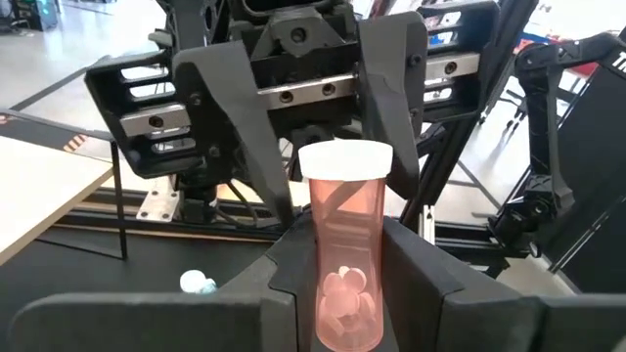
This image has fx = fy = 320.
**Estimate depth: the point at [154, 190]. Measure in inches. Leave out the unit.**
20.7

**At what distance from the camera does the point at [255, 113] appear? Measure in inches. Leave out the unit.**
4.5

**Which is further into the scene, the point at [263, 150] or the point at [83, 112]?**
point at [83, 112]

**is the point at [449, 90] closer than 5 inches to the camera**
no

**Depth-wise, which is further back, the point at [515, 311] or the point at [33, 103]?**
point at [33, 103]

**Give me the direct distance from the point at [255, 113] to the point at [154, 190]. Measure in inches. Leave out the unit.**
19.0

